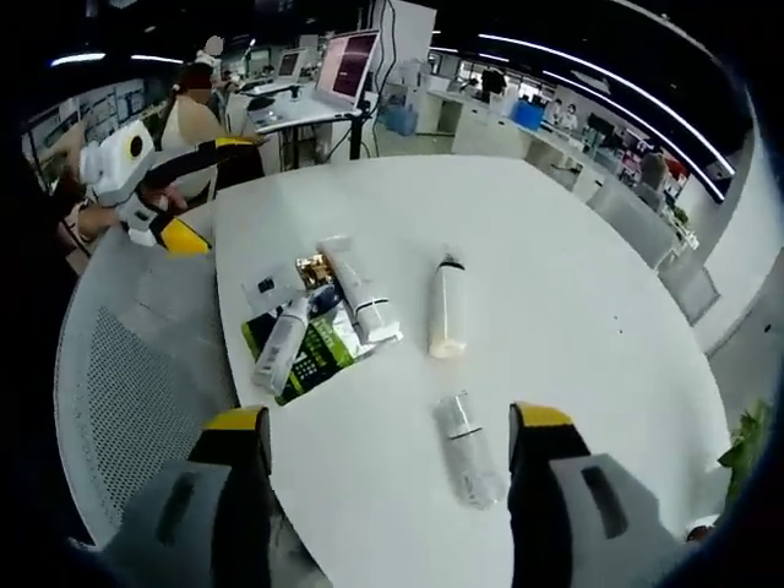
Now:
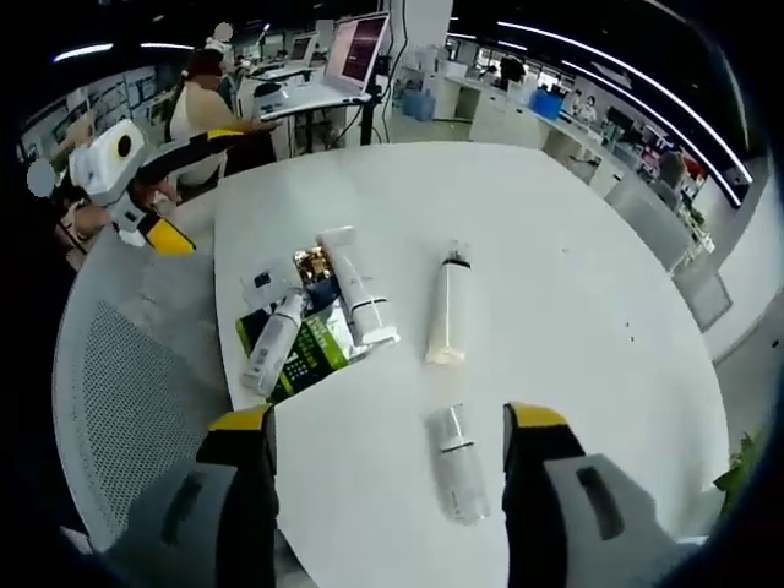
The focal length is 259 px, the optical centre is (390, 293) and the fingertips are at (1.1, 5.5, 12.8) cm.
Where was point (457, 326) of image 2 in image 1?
[456, 323]
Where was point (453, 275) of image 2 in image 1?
[449, 276]
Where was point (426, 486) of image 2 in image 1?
[437, 472]
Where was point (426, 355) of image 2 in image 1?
[429, 350]
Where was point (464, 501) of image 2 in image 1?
[478, 486]
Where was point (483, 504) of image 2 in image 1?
[496, 488]
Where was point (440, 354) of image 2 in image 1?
[441, 348]
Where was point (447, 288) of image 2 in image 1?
[444, 288]
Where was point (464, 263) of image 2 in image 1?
[459, 266]
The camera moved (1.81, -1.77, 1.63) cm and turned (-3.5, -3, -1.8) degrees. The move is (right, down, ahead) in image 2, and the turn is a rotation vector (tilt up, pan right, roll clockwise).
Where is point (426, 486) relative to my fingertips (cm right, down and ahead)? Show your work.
In image 1: (437, 472)
Lens distortion: too large to triangulate
Depth: about 19.1 cm
Right of the camera: about 3.4 cm
Down from the camera: about 18.2 cm
From the fingertips = (right, down, depth) - fingertips = (3.4, 18.2, 19.1) - (1.1, 5.5, 12.8) = (2.3, 12.7, 6.3) cm
Would closing now pinch that exact spot? no
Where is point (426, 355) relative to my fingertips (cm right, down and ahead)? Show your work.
In image 1: (429, 350)
Lens distortion: small
Corrected for the turn = (429, 350) rotated by (3.5, 3, 1.8) degrees = (441, 335)
Parallax in y = 335 - 355 = -20 px
Pixels from centre = 335 - 293 = 42 px
Depth = (focal length * move down - pixels from centre * move ahead) / parallax = (259 * (-1.77) - 42 * 1.63) / (-20) = (-458.43 - 68.46) / (-20) = -526.89 / (-20) = 26.3 cm
Right of the camera: about 3.8 cm
Down from the camera: about 6.6 cm
From the fingertips = (right, down, depth) - fingertips = (3.8, 6.6, 26.3) - (1.1, 5.5, 12.8) = (2.7, 1.1, 13.5) cm
Would closing now pinch that exact spot? no
